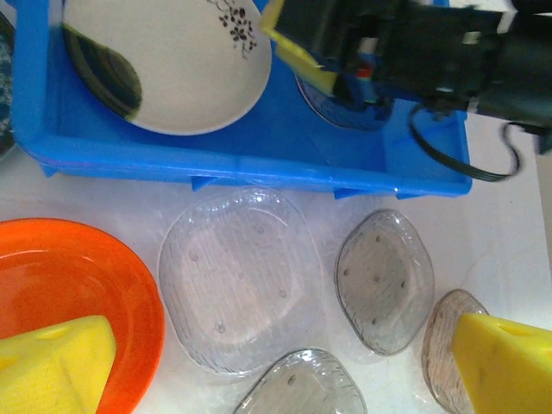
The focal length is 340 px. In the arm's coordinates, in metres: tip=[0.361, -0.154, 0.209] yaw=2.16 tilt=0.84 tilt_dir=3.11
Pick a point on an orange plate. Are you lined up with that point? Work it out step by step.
Orange plate: at (65, 271)
Spot straight below the gripper: (147, 300)
Offset right in the picture ≈ -0.051 m
Offset up in the picture ≈ 0.021 m
Picture right, in the arm's axes = (cos(yaw), sin(yaw)) = (cos(2.16), sin(2.16)) = (-0.556, 0.831)
Picture up, in the arm's axes = (-sin(yaw), cos(yaw)) = (-0.831, -0.556)
Move = offset right × picture right + offset up × picture up = -0.051 × (-0.556, 0.831) + 0.021 × (-0.831, -0.556) = (0.011, -0.054) m
Goal = tip + move = (0.361, -0.154) + (0.011, -0.054) = (0.372, -0.208) m
Distance to move = √(0.011² + (-0.054)²) = 0.055 m
Lined up (within 0.02 m)? 0.055 ≥ 0.02, so no
